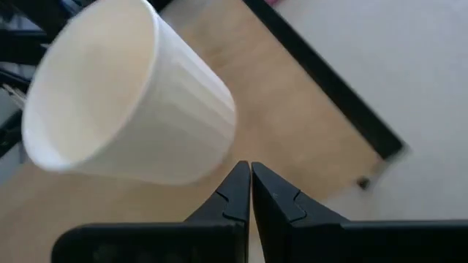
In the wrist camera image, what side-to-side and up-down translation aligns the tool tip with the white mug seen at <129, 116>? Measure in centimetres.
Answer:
5.1 to the left / 2.9 up
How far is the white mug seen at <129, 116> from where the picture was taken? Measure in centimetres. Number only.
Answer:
9.2
